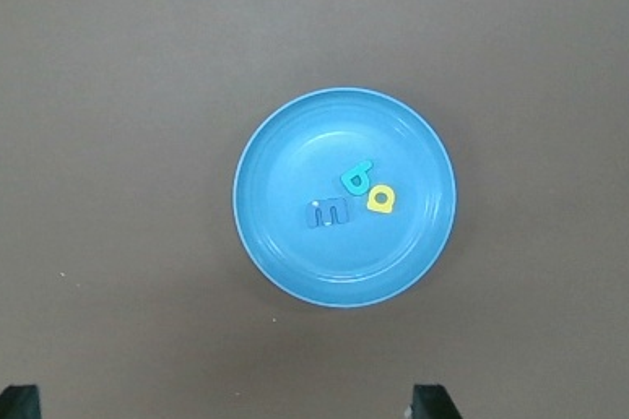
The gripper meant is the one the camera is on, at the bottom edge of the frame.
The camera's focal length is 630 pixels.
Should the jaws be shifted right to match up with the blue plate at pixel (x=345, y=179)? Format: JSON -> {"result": true}
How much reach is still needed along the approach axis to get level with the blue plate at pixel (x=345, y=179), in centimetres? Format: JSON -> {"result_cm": 40.9}
